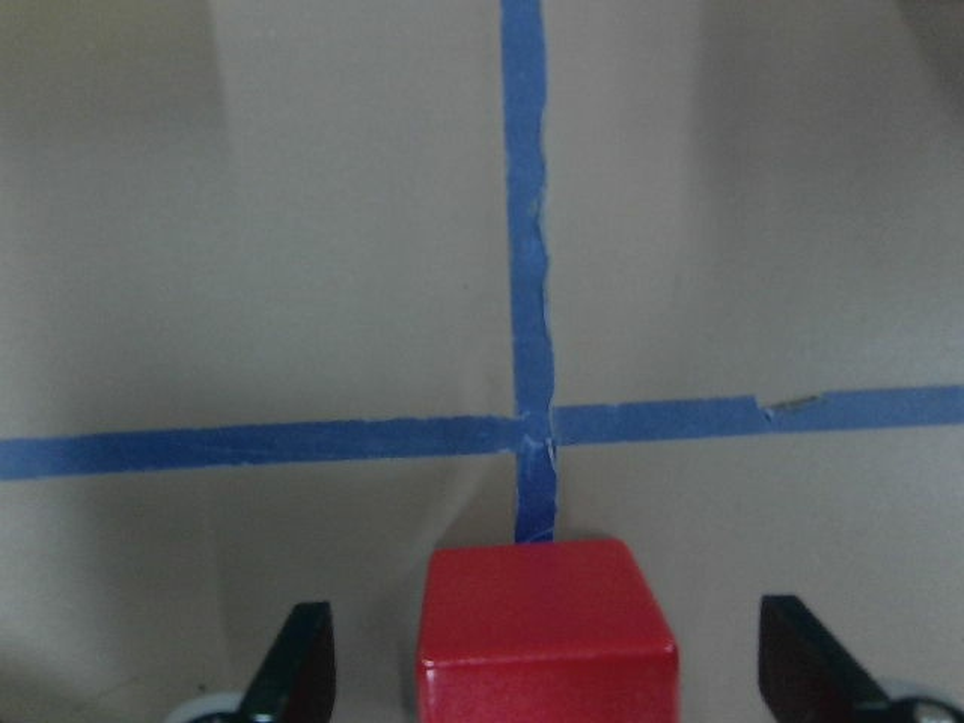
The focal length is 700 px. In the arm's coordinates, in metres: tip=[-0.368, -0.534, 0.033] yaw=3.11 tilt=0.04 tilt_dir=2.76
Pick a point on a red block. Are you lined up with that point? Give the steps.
Red block: at (539, 633)
Going straight down, the gripper lands at: (540, 614)
Error right in the picture ≈ -0.001 m
Error up in the picture ≈ -0.003 m
Picture right, in the arm's axes = (cos(yaw), sin(yaw)) = (cos(3.11), sin(3.11)) = (-1.000, 0.032)
Picture up, in the arm's axes = (-sin(yaw), cos(yaw)) = (-0.032, -1.000)
Move = error right × picture right + error up × picture up = -0.001 × (-1.000, 0.032) + (-0.003) × (-0.032, -1.000) = (0.001, 0.003) m
Goal = tip + move = (-0.368, -0.534) + (0.001, 0.003) = (-0.367, -0.531) m
Distance to move = √(0.001² + 0.003²) = 0.003 m
Lined up (within 0.02 m)? 0.003 < 0.02, so yes
